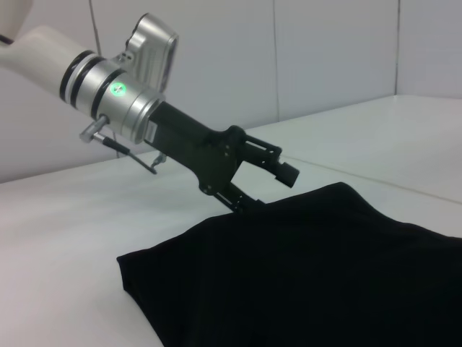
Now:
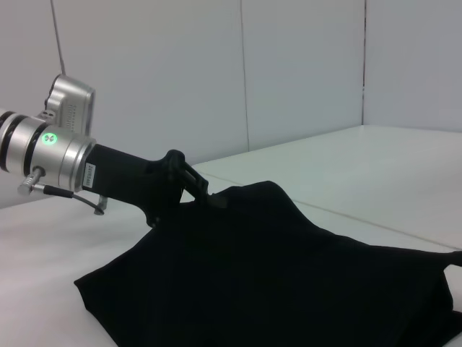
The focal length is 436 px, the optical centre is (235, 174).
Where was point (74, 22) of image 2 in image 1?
out of view
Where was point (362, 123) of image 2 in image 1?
[396, 93]
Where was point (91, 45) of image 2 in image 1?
[125, 14]
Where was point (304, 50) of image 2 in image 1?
[338, 18]
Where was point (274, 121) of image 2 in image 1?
[305, 91]
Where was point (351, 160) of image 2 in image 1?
[384, 129]
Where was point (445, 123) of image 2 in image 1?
out of view
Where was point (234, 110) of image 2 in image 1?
[264, 79]
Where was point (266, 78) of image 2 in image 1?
[298, 47]
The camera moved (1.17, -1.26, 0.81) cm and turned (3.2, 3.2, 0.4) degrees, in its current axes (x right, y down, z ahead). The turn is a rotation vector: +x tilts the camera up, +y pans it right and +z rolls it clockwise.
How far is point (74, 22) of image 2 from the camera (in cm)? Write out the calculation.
Same point in image 1: out of view, so can't triangulate
Estimated depth ≈ 75.1 cm
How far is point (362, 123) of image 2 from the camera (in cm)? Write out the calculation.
Same point in image 1: (396, 93)
Lens distortion: small
Corrected for the turn = (396, 93) rotated by (-3.2, -3.2, -0.4) degrees = (367, 118)
Parallax in x = 367 − 362 = 5 px, too small to triangulate
Estimated depth ≈ 125.2 cm
